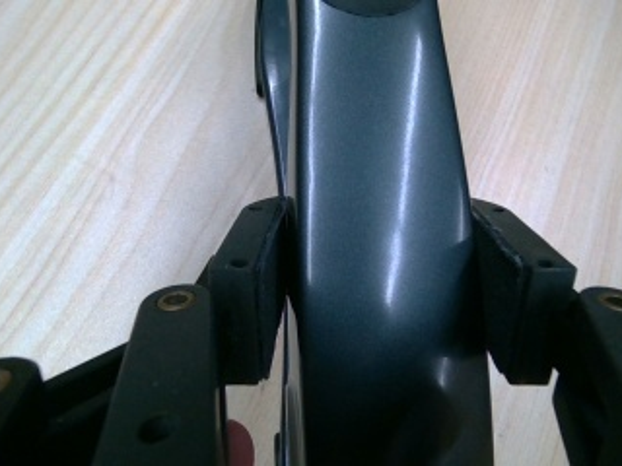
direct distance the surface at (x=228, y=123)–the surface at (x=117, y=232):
0.060 m
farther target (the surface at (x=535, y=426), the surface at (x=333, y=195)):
the surface at (x=535, y=426)
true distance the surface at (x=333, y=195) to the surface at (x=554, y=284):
0.046 m
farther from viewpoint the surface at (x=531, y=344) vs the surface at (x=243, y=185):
the surface at (x=243, y=185)
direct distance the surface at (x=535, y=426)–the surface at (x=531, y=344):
0.095 m
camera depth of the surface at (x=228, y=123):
0.175 m
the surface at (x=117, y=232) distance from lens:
0.161 m
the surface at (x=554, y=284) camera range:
0.072 m
